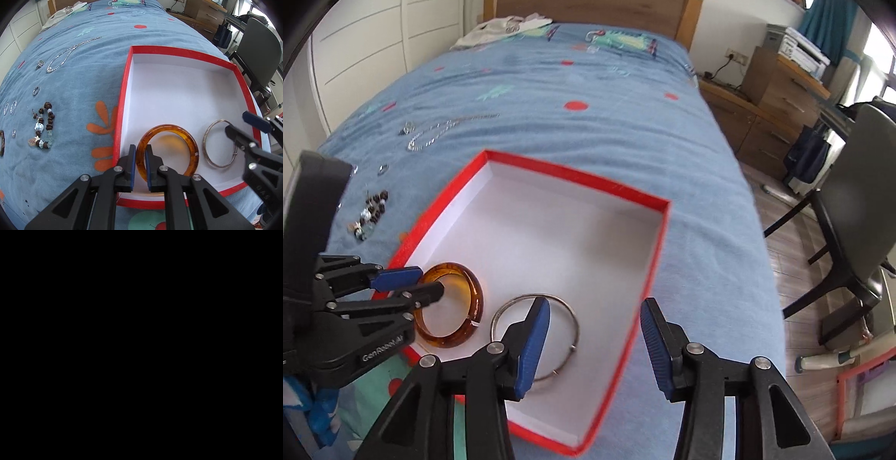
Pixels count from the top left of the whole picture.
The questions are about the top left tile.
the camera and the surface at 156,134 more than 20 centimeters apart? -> no
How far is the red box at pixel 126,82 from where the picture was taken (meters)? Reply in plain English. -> From the viewpoint of this photo, the red box at pixel 126,82 is 0.125 meters away.
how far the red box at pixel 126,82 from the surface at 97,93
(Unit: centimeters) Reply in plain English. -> The straight-line distance between the red box at pixel 126,82 and the surface at 97,93 is 4.8 centimeters.
